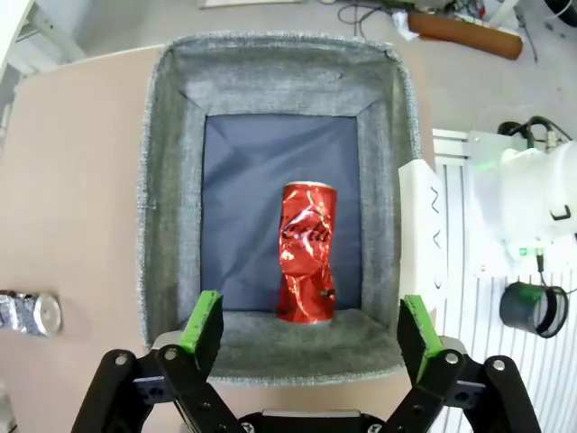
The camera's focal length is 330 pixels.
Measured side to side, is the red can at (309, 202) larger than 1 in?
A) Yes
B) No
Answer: A
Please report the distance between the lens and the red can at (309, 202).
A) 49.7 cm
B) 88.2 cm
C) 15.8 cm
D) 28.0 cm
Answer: D
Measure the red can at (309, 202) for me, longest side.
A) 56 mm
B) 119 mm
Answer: B
